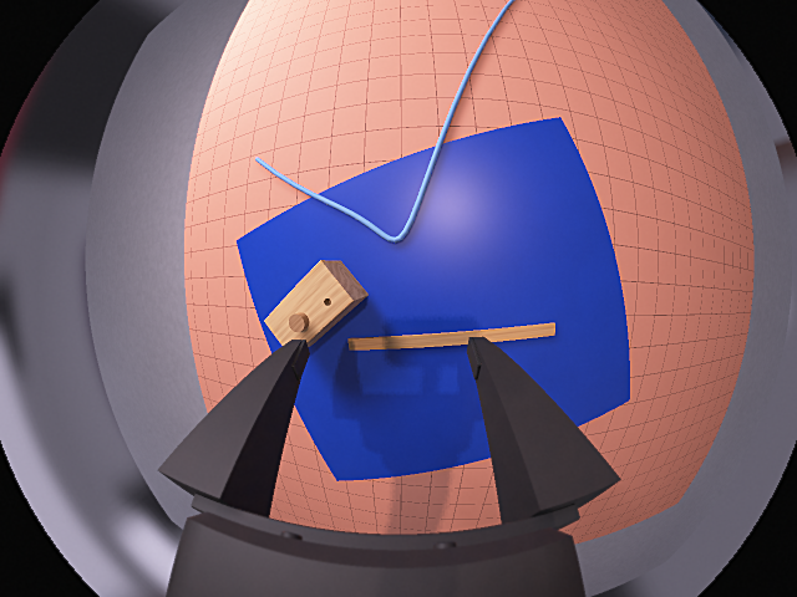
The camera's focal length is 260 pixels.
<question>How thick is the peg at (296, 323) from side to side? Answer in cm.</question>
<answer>1.4</answer>
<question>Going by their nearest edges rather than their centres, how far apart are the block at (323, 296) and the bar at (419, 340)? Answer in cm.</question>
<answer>1.7</answer>
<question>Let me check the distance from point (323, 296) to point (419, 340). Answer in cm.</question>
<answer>8.6</answer>
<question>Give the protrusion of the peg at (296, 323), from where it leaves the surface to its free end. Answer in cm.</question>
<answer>0.8</answer>
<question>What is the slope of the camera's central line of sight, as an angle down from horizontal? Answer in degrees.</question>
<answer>78</answer>
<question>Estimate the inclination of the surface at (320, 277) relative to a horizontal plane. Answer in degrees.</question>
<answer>0</answer>
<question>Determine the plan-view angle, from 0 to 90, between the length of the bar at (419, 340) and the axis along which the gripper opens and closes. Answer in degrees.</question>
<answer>4</answer>
